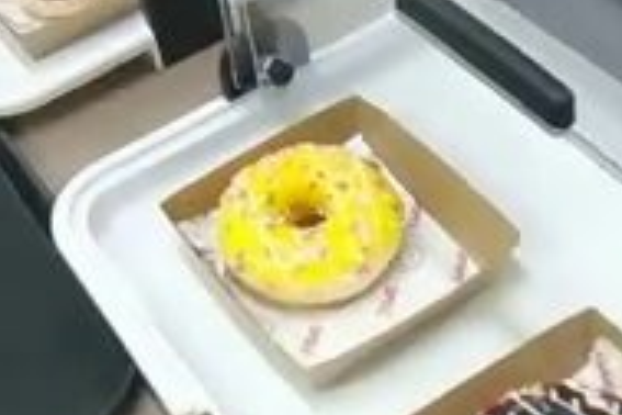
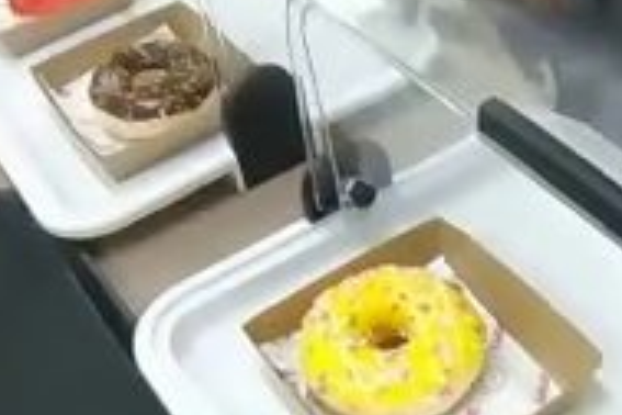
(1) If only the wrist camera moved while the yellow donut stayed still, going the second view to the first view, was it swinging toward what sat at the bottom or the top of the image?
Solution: the bottom
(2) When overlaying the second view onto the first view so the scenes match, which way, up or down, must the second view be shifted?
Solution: up
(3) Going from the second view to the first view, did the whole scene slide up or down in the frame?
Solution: up
